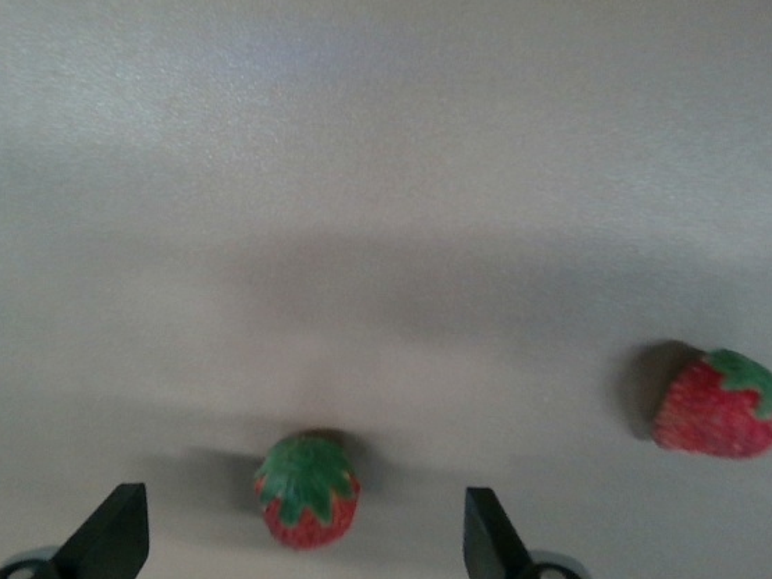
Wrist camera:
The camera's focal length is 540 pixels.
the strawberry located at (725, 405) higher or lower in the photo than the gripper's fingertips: Higher.
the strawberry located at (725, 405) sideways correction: 4.5in right.
